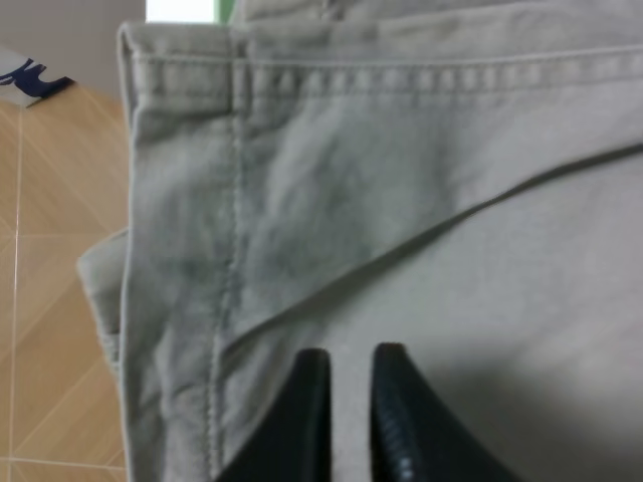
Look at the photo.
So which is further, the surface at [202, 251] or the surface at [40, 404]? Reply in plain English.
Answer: The surface at [40, 404] is further.
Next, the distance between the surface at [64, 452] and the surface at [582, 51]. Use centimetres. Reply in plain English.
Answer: They're about 89.5 cm apart.
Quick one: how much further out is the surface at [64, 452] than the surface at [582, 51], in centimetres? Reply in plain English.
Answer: Estimated 70.0 cm.
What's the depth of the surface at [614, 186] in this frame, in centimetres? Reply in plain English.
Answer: Approximately 17.0 cm.
